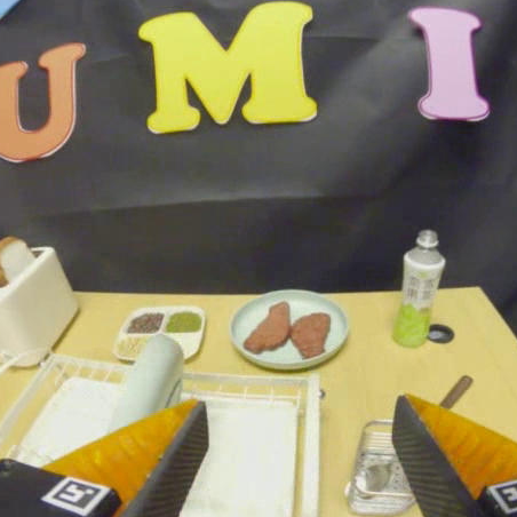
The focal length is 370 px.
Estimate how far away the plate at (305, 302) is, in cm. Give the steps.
Actual size ≈ 20.0 cm
Edges: (230, 329), (348, 329)
Size in pixels = 348 - 230 = 118 px
Depth = focal length × actual size / size in pixels = 370 × 20.0 / 118 = 62.7 cm
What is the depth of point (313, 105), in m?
0.668
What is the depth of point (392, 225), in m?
0.793
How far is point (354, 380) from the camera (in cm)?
50.4
